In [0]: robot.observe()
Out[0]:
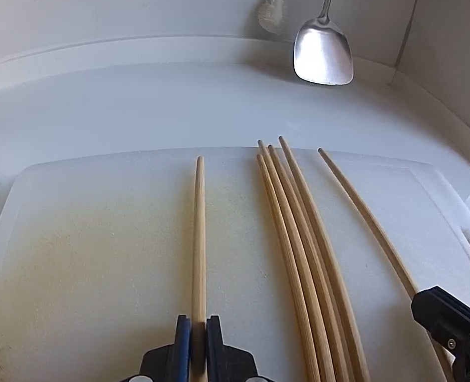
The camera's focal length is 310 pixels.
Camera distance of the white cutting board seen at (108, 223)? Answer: 16.2 centimeters.
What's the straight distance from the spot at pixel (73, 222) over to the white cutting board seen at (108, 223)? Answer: 2.3 centimeters.
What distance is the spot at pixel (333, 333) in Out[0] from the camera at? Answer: 12.6 centimeters.
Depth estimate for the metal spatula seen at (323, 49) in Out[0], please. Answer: 37.5 centimeters.
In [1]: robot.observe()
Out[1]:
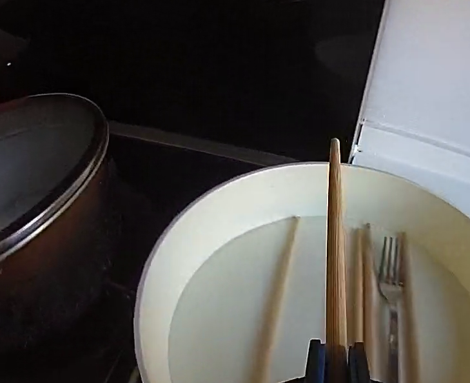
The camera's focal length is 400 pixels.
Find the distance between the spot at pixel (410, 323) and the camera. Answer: 27.7 centimeters.
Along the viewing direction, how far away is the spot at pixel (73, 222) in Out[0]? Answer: 16.0 centimeters.
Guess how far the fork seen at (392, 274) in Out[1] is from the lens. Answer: 31.5 centimeters.
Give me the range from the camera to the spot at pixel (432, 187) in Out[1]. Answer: 44.7 centimeters.
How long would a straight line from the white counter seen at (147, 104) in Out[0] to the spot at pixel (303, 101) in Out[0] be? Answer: 18.1 centimeters.
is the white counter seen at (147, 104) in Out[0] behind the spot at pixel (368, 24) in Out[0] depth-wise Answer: No.
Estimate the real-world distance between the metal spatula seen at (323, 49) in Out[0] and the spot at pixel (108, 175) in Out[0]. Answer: 33.0 centimeters.
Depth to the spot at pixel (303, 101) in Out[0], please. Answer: 35.5 centimeters.
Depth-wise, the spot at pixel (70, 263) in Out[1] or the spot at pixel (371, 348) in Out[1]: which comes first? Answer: The spot at pixel (70, 263) in Out[1].
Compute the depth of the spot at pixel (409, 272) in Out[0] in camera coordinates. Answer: 16.9 centimeters.
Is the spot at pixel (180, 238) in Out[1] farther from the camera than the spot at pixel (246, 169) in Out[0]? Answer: Yes.
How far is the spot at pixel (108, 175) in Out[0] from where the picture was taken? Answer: 19.3 centimeters.
